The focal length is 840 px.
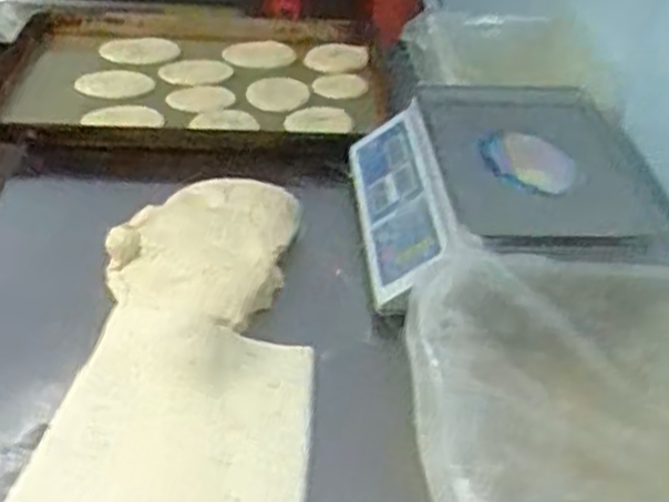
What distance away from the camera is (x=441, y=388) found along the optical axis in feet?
2.47

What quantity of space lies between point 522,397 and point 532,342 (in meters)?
0.08

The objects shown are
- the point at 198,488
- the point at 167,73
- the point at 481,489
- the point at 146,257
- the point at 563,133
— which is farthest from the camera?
the point at 167,73

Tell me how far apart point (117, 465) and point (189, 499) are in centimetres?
7.7

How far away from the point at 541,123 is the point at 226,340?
536mm

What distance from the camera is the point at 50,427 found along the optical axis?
783 mm

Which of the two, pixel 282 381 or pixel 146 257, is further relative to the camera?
pixel 146 257

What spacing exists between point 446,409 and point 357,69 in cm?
82.9

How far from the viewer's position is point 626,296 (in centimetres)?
85.6

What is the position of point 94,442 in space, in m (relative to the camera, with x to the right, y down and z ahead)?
(-0.220, 0.176, 0.767)

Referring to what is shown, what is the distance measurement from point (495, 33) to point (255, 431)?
0.84 m

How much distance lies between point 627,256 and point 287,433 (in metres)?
0.40

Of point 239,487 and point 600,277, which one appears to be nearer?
point 239,487

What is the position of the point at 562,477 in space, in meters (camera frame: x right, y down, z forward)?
(0.173, 0.172, 0.646)

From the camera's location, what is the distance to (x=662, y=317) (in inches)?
33.02

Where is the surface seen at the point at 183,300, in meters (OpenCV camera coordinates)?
(-0.161, 0.053, 0.890)

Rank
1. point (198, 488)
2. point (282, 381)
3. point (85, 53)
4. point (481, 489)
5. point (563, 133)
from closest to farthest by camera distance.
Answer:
1. point (481, 489)
2. point (198, 488)
3. point (282, 381)
4. point (563, 133)
5. point (85, 53)

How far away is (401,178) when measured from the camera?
3.405ft

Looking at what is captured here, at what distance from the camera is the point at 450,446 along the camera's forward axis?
2.261 ft

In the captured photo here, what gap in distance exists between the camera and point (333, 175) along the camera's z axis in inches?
46.00

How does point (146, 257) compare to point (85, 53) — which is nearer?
point (146, 257)

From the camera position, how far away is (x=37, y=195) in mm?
1130

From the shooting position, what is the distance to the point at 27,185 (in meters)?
1.15
